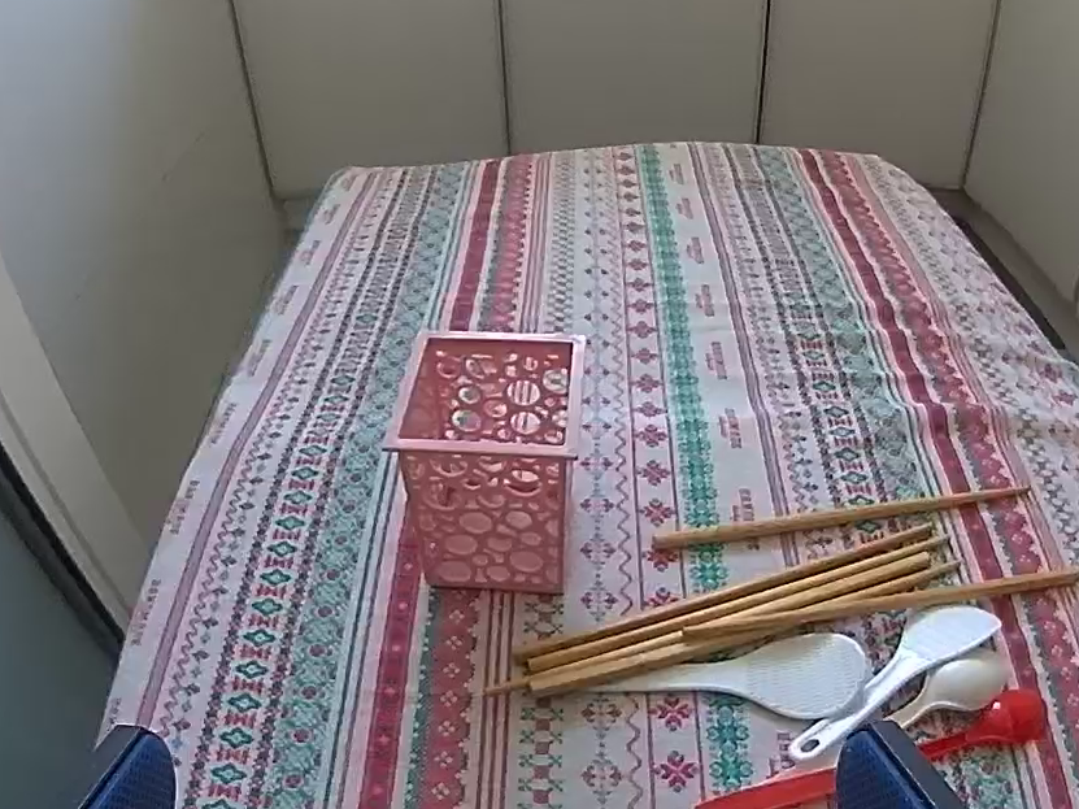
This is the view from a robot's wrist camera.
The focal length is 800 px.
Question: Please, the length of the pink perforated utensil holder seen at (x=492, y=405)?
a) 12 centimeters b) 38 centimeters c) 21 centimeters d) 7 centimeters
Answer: a) 12 centimeters

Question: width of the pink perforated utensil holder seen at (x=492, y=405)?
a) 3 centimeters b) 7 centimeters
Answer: b) 7 centimeters

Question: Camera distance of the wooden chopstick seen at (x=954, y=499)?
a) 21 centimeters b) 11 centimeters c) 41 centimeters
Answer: c) 41 centimeters

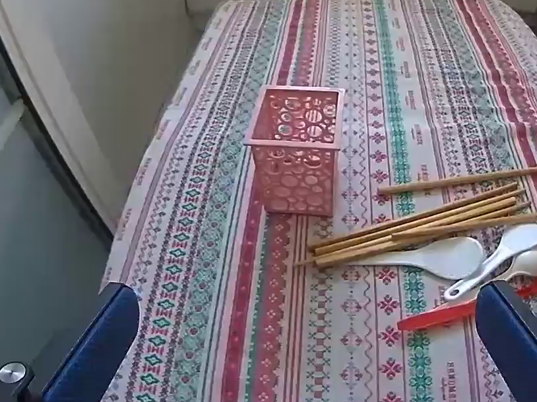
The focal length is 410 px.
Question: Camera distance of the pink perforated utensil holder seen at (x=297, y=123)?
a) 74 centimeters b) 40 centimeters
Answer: b) 40 centimeters

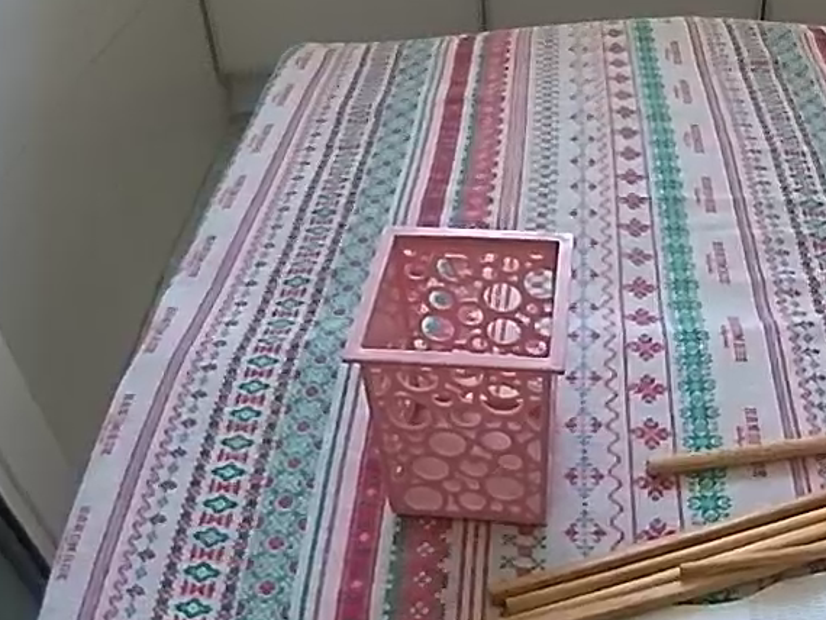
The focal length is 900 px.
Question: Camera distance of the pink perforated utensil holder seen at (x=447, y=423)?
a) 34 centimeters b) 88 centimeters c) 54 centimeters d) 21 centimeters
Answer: a) 34 centimeters

